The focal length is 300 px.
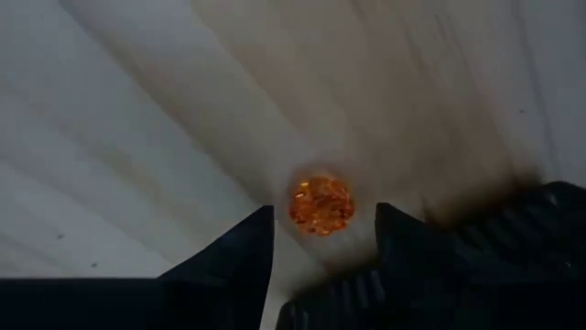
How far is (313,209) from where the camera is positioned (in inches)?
4.33

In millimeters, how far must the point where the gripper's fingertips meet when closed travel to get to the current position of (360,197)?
18

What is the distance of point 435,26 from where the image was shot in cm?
8.5

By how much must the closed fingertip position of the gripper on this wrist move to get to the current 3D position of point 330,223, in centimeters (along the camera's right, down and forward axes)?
(0.3, 0.3, 0.3)

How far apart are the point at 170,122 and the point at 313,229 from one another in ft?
0.208

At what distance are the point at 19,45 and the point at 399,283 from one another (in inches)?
4.94

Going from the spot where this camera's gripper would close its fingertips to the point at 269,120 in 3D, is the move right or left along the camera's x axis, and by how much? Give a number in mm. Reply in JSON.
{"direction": "left", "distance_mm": 19}

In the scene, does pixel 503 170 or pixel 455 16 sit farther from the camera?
pixel 503 170

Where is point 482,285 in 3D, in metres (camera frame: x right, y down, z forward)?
(0.036, 0.023, 0.057)

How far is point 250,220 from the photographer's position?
9.2 centimetres

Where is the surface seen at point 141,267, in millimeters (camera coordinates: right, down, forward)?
(-68, 45, 132)

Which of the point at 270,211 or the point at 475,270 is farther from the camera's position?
the point at 270,211

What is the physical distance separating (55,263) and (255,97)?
0.381 feet

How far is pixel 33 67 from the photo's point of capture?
85 millimetres

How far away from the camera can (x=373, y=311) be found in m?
0.115

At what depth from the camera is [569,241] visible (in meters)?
0.096

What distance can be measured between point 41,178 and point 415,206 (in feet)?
0.460

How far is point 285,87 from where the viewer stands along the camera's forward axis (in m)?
0.092

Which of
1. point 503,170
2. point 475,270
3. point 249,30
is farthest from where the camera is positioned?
point 503,170

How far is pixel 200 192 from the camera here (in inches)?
4.39

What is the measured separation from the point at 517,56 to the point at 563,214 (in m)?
0.057

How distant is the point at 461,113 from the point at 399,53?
3.2 cm

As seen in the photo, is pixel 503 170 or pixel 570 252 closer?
pixel 570 252

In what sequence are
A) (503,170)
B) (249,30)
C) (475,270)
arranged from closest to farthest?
(475,270) < (249,30) < (503,170)

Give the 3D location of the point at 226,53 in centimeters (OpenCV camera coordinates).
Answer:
(-2.0, -3.3, 8.6)

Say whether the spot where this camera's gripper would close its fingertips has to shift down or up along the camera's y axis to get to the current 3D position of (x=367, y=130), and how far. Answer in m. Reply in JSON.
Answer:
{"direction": "up", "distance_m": 0.031}

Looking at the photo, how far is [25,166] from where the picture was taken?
4.00 inches
